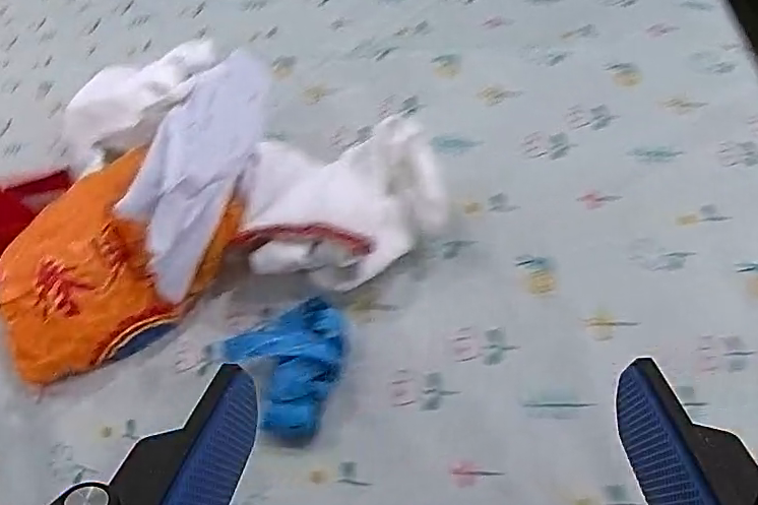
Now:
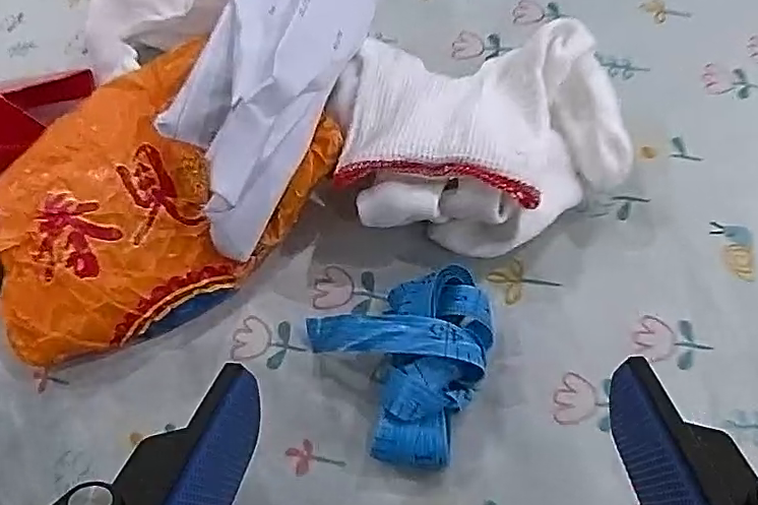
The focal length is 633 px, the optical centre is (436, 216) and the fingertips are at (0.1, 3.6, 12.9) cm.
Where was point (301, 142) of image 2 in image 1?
[214, 217]
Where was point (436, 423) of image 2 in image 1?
[304, 403]
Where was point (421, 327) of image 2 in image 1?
[292, 337]
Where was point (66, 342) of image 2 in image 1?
[58, 364]
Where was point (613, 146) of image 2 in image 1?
[432, 207]
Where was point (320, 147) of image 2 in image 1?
[229, 220]
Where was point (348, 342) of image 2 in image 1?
[245, 352]
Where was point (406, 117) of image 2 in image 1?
[284, 195]
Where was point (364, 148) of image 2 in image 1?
[255, 219]
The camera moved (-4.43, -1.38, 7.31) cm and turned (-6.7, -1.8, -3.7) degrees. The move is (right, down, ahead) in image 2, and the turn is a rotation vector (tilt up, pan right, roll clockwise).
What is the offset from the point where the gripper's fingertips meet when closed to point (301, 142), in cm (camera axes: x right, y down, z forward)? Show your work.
In image 1: (214, 217)
Lens distortion: too large to triangulate
Estimated depth ~ 17.8 cm
Right of the camera = (x - centre x) * depth / focal length = (301 - 436) * 17.8 / 633 = -3.8 cm
Down from the camera = (y - centre y) * depth / focal length = (142 - 216) * 17.8 / 633 = -2.1 cm
From the fingertips = (right, down, depth) - fingertips = (-3.8, -2.1, 17.8) - (0.1, 3.6, 12.9) = (-3.9, -5.7, 4.9) cm
If I closed now, would that point be between the fingertips? no
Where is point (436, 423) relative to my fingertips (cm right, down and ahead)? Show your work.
In image 1: (304, 403)
Lens distortion: too large to triangulate
Estimated depth ~ 15.4 cm
Right of the camera ~ 0.0 cm
Down from the camera ~ 5.2 cm
From the fingertips = (right, down, depth) - fingertips = (0.0, 5.2, 15.4) - (0.1, 3.6, 12.9) = (-0.1, 1.6, 2.5) cm
If I closed now, would that point be between the fingertips? no
